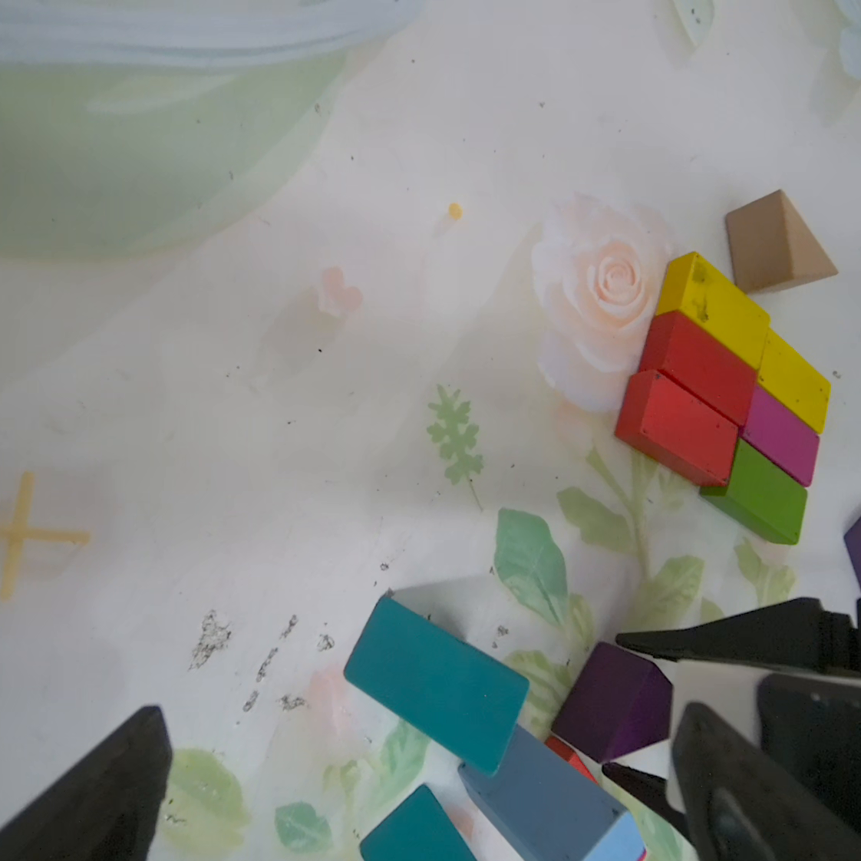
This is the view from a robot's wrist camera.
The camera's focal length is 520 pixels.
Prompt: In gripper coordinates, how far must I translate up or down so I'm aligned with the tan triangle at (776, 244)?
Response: It's 2.2 in up.

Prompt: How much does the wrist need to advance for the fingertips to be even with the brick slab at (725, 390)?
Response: Approximately 6.7 in.

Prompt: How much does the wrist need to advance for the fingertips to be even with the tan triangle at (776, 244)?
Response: Approximately 8.3 in.

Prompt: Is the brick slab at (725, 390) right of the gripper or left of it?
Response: Right.

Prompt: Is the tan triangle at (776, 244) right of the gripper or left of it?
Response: Looks like right.

